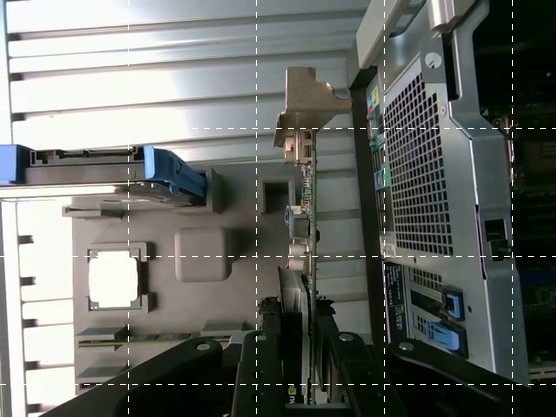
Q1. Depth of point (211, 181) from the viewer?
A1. 28.8 cm

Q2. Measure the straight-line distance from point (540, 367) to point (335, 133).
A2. 27.7 cm

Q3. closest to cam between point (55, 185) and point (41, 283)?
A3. point (55, 185)

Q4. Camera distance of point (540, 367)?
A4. 29.5 cm

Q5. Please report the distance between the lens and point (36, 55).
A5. 33.7 cm

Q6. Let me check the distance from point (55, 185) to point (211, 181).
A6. 12.8 cm

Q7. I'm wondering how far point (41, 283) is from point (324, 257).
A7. 27.5 cm

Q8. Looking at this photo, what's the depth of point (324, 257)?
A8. 32.9 cm

